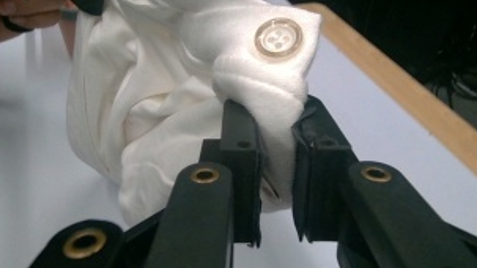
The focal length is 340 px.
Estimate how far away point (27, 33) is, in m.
0.506
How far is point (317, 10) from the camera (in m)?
0.713
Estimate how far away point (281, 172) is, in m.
0.094
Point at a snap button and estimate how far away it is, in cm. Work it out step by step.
Pixel: (279, 32)
Endpoints: (255, 37), (301, 37)
Apparent size = 301 - 255 = 46 px
Real size: about 1.3 cm
Depth = focal length * real size / apparent size = 340 * 1.3 / 46 = 9.6 cm
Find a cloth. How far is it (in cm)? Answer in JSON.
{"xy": [188, 46], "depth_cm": 14.5}
